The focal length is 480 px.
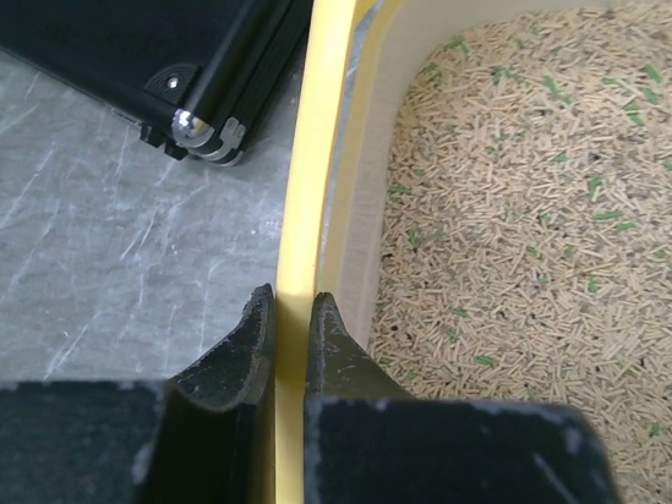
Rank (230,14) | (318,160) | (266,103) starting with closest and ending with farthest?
1. (318,160)
2. (230,14)
3. (266,103)

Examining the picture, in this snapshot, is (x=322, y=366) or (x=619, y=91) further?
(x=619, y=91)

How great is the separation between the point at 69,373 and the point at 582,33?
14.10 inches

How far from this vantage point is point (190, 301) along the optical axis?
0.298m

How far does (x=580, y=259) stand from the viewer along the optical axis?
9.36 inches

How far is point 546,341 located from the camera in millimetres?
239

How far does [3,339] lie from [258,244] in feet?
0.656

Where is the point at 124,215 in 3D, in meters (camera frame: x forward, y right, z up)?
(0.316, -0.142, 0.024)

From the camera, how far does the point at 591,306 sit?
0.235 m

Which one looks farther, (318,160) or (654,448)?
(654,448)

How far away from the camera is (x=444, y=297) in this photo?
0.246m

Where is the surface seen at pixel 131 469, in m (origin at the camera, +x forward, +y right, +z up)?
(0.030, -0.013, -0.014)

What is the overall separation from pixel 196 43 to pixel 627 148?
0.730 feet

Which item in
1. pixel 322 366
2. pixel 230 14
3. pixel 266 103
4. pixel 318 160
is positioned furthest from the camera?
pixel 266 103

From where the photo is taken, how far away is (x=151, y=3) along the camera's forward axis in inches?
10.20

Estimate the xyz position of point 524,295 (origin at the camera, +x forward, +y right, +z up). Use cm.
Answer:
(24.2, 9.4, -2.2)

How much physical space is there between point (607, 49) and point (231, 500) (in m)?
0.257

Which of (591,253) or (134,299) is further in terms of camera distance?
(134,299)

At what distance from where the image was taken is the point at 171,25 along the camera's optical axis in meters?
0.254

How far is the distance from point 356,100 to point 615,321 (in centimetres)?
16.2

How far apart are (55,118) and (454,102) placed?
11.12 inches

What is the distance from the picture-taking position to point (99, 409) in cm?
3.2

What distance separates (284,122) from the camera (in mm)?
299
